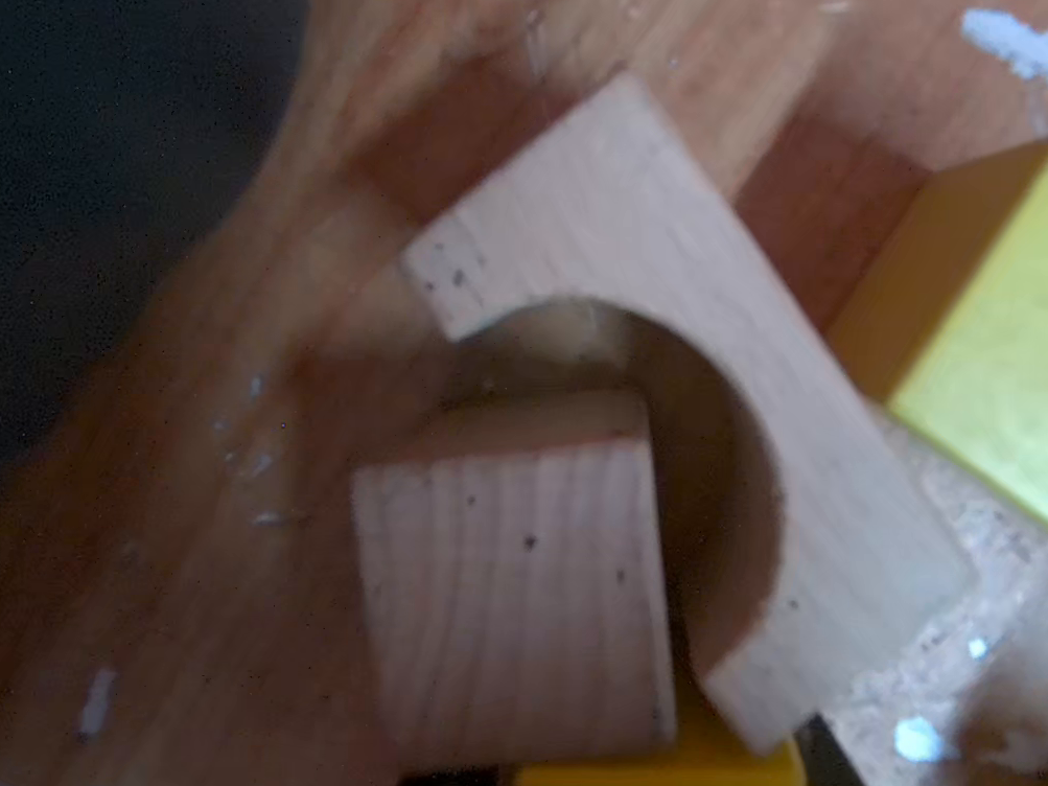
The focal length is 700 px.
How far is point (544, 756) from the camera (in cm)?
7.0
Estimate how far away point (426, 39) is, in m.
0.092
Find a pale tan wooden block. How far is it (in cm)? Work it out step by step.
Pixel: (507, 515)
Opposite edges: (365, 597), (662, 567)
Span in pixels = sqrt((662 - 365)^2 + (597 - 567)^2) = 299 px
Real span ≈ 2.9 cm
Distance from the camera = focal length * real span / span in pixels = 700 * 2.9 / 299 = 6.8 cm
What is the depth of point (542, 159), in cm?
6.6
